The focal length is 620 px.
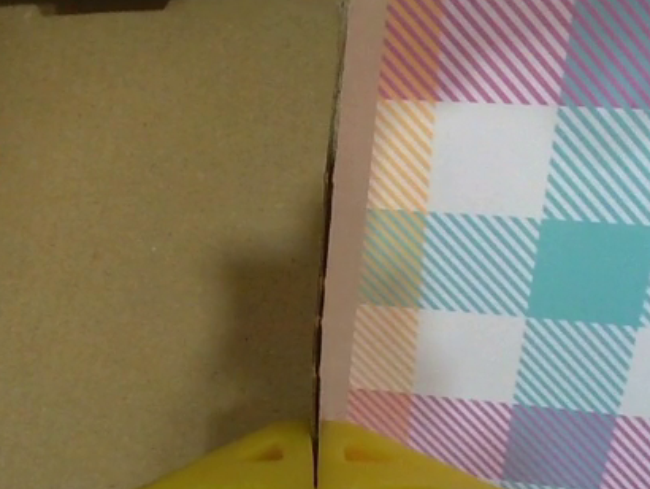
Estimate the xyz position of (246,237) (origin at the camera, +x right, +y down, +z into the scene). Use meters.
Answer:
(-0.016, -0.002, 0.127)

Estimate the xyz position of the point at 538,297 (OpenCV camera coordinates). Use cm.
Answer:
(17.4, 4.3, 51.6)

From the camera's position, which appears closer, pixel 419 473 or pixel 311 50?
pixel 419 473

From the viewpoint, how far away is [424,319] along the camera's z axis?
1.761 ft

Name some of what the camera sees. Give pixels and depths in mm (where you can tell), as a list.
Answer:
- upright side wall [360,154]
- box floor [92,235]: 135 mm

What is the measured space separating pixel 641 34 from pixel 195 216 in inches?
16.10

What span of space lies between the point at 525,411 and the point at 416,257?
178 millimetres

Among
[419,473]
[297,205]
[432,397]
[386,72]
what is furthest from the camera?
[432,397]

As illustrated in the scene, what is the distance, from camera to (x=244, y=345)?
0.123 m

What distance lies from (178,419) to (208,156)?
54 mm

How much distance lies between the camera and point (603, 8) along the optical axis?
16.67 inches

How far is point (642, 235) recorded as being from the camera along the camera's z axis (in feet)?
1.589

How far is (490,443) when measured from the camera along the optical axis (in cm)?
58.2

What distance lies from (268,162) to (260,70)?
0.021 m

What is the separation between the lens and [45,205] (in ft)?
0.455

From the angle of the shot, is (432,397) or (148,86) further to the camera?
(432,397)

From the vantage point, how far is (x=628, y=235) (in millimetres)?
486

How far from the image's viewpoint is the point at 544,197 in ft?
1.581
